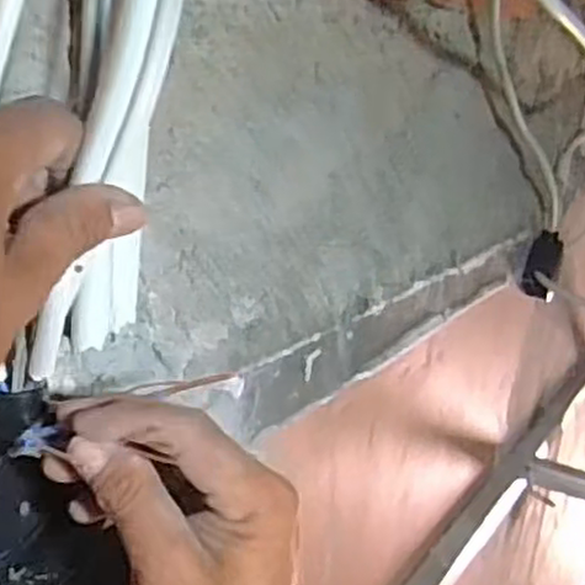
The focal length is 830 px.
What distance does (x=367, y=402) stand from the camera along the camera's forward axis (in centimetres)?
73.3

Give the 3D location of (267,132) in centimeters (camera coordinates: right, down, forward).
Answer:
(-1.6, -10.6, 55.9)

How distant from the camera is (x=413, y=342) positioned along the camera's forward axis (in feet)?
2.608

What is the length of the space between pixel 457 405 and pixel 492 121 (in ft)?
1.101

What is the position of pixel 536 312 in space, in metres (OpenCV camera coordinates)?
(0.355, 0.029, 1.202)

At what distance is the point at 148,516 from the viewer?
30.7 centimetres

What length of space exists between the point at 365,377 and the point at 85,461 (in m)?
0.420

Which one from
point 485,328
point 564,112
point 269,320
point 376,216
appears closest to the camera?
point 269,320

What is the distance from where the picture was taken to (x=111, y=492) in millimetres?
310

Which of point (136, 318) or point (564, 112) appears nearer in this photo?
point (136, 318)

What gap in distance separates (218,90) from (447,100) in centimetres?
37.4

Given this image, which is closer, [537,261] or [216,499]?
[216,499]

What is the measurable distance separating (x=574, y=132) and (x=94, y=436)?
109.2 centimetres

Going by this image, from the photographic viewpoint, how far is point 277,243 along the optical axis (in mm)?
582

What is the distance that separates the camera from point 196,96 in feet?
1.633

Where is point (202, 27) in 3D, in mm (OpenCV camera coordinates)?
(-52, -154, 492)

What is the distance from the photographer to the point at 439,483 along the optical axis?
989 mm

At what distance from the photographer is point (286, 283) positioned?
1.918 ft

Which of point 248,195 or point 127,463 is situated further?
point 248,195

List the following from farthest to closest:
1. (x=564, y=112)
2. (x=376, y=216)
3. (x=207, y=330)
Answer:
(x=564, y=112), (x=376, y=216), (x=207, y=330)

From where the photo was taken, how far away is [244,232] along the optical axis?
21.58 inches

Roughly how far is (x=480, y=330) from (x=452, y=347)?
0.106 m

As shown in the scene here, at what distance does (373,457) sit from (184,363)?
0.338 metres
